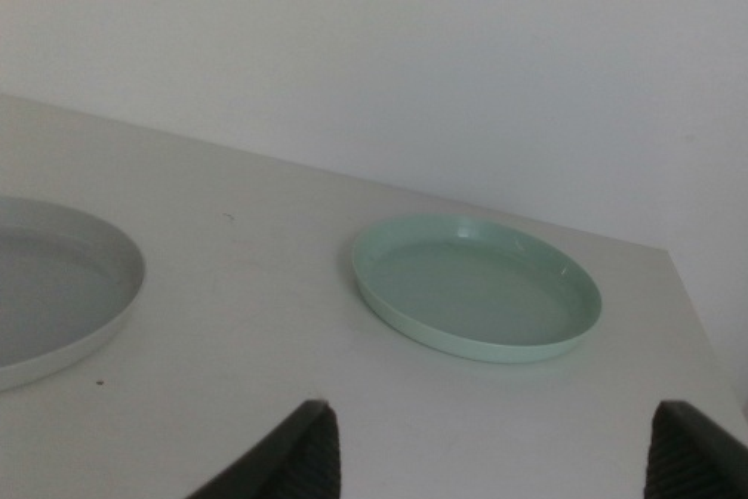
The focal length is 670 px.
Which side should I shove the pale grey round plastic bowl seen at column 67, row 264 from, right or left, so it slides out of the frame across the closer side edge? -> right
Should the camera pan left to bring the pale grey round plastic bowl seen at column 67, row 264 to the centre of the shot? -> yes
